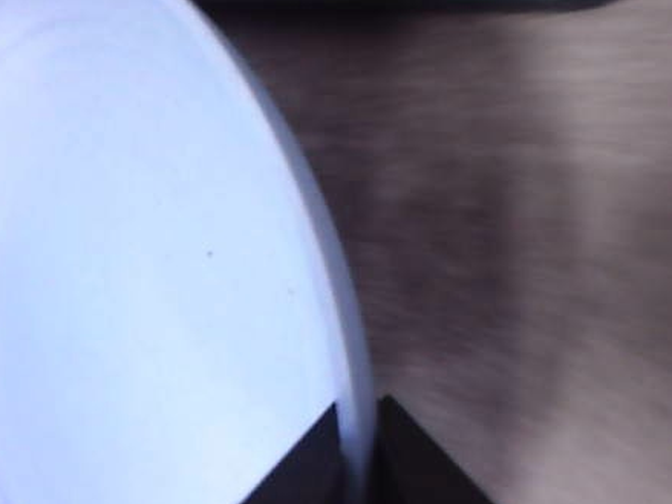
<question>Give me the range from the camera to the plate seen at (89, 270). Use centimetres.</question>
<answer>17.1 cm</answer>
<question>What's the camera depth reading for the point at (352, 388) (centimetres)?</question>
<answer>9.3 cm</answer>
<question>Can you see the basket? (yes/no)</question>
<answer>no</answer>
